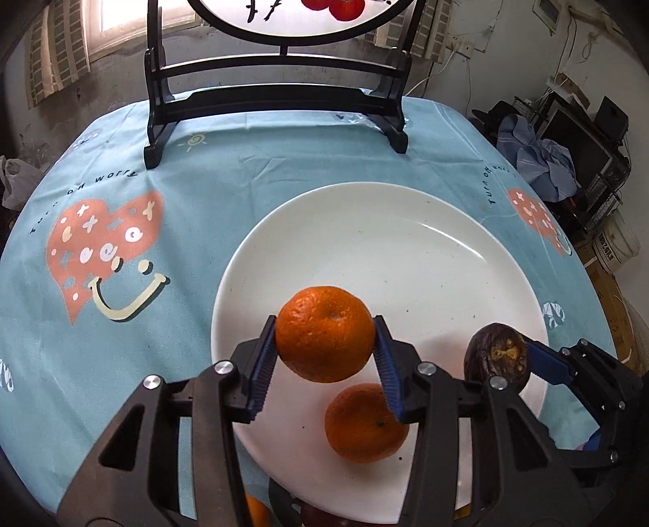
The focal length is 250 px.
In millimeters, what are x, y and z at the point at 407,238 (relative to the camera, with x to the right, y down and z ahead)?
(74, -17, 216)

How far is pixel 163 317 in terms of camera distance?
0.146 meters

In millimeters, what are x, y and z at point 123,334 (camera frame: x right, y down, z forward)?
(-146, 56, 130)

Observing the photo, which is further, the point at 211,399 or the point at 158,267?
the point at 158,267

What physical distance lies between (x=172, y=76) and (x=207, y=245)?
0.798ft

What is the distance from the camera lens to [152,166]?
0.235 m

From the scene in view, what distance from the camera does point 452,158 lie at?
1.106 ft

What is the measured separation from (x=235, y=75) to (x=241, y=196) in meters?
0.797

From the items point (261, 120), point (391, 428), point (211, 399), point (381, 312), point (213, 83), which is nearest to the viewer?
point (211, 399)

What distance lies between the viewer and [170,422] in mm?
56

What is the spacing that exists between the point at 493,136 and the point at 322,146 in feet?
3.277

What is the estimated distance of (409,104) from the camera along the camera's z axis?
0.463m

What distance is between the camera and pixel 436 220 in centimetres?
22.2

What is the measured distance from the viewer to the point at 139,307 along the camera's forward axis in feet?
0.475

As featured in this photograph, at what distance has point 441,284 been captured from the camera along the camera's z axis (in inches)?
7.68

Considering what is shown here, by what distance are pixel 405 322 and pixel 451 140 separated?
0.375 meters

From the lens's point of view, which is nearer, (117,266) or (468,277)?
(117,266)
